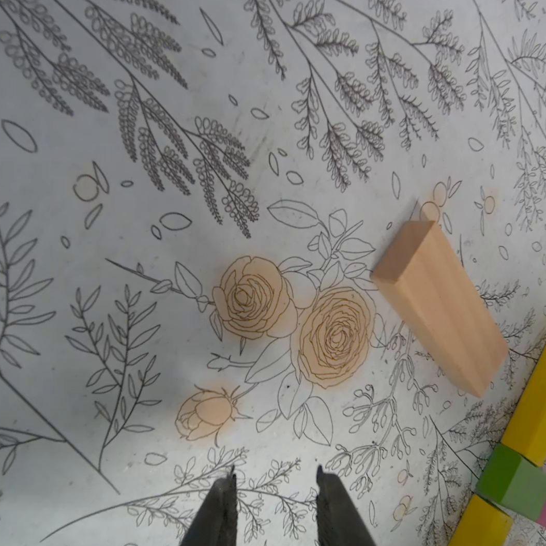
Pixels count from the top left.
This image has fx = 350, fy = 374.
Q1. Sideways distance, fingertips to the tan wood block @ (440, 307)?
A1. 2.8 in right

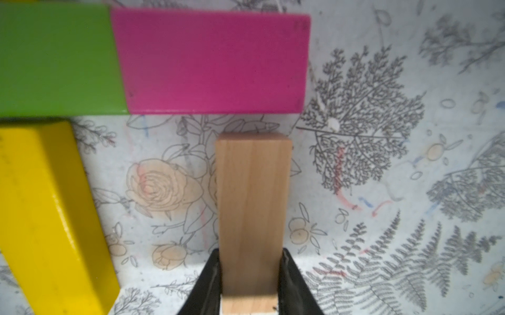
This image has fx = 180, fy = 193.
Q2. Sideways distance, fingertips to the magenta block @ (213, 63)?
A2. 0.5 in left

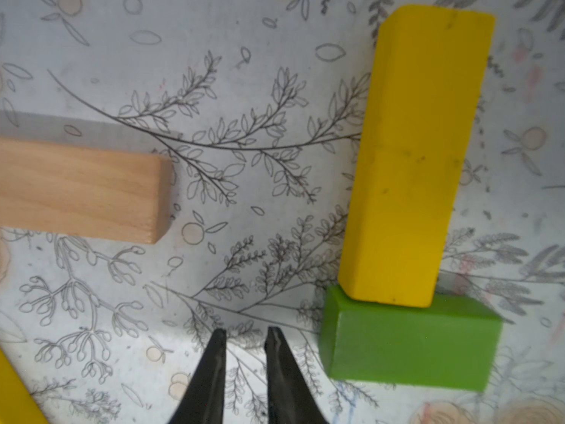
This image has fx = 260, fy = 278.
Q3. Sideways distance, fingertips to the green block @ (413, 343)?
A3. 2.4 in right

